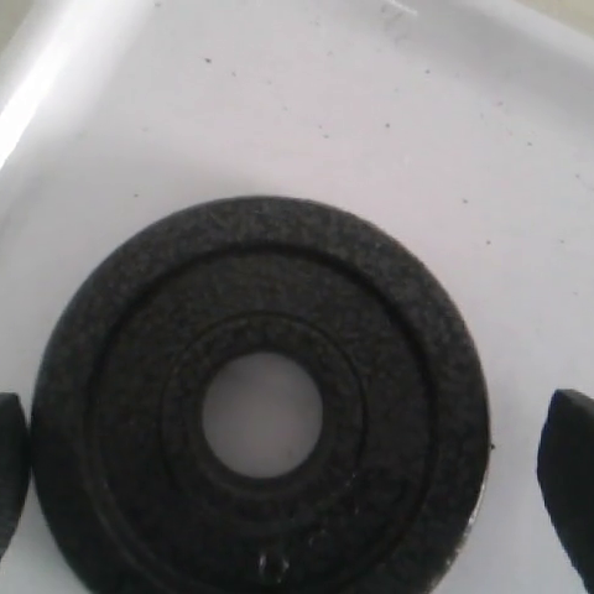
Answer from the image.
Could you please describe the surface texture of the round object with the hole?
It has a speckled, slightly rough-looking finish with concentric ring grooves.
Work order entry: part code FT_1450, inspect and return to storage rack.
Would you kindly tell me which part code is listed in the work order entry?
The part code listed is FT_1450.
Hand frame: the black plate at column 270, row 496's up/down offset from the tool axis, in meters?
Down 0.007 metres.
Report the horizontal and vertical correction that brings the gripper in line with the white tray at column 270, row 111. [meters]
Left 0.004 metres, up 0.056 metres.
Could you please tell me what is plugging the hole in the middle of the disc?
Nothing is plugging the hole; it is open, and the pale surface underneath shows through.
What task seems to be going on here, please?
Gripping a round weight plate
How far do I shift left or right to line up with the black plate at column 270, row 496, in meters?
Left 0.003 metres.
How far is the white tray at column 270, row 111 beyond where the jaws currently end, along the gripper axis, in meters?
0.051 metres.
